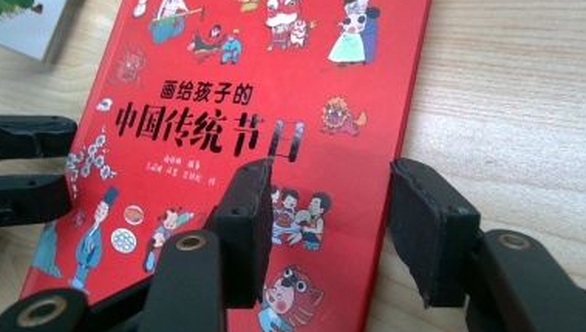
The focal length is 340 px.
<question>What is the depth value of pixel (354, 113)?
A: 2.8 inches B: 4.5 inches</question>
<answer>B: 4.5 inches</answer>
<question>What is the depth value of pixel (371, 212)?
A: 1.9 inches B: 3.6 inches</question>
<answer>B: 3.6 inches</answer>
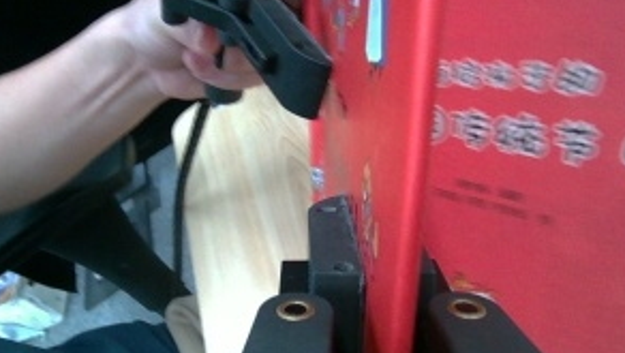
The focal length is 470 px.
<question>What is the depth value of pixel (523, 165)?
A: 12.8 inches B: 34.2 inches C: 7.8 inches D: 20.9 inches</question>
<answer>C: 7.8 inches</answer>
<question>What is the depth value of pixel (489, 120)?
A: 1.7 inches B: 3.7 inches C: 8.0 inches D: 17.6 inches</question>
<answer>C: 8.0 inches</answer>
